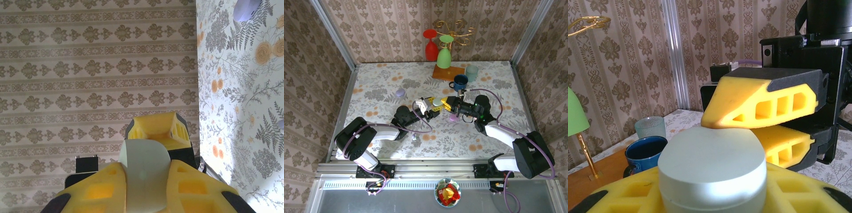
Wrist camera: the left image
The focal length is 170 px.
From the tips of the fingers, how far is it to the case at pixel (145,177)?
0.5 inches
